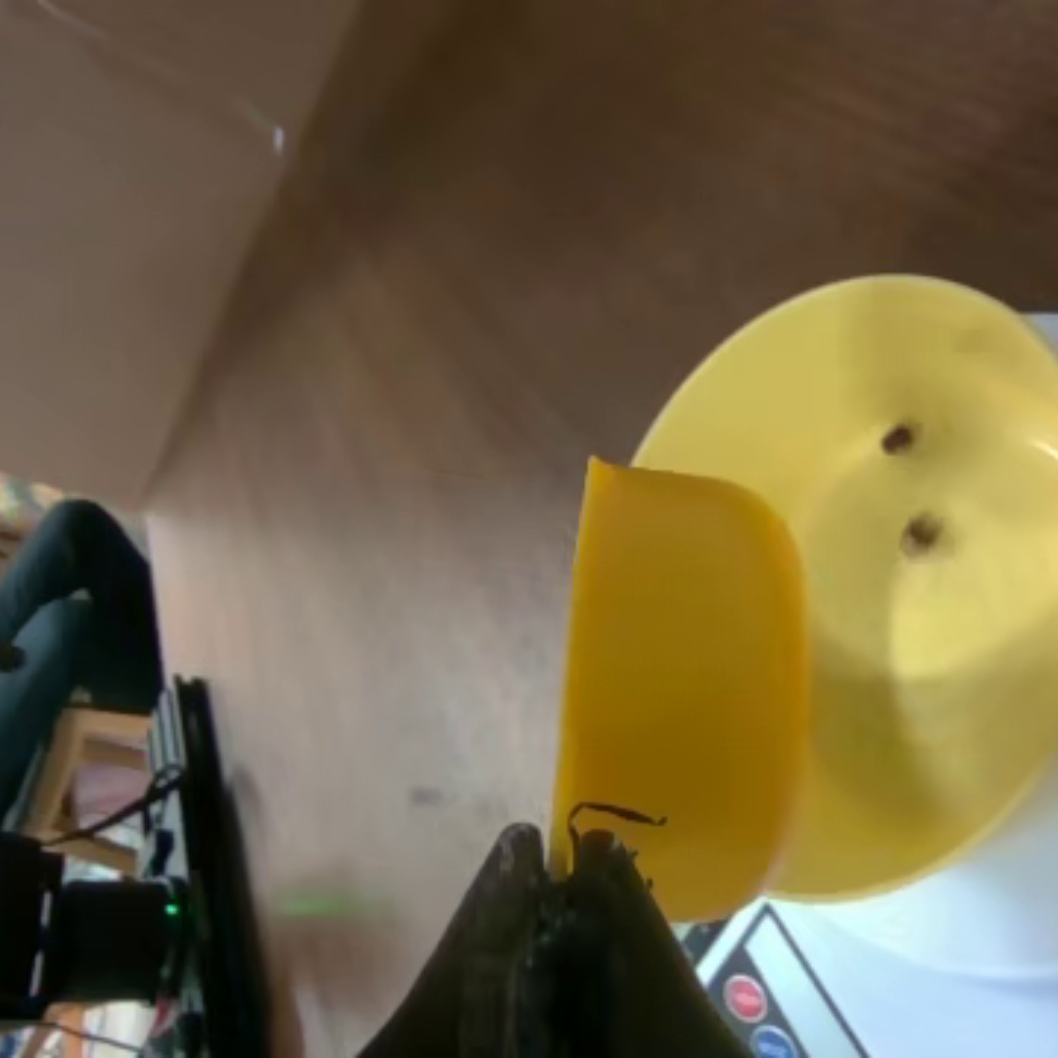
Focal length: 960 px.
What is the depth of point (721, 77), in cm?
38.8
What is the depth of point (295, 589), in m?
0.596
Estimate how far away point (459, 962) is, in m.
0.066
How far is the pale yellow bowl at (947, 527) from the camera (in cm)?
18.9
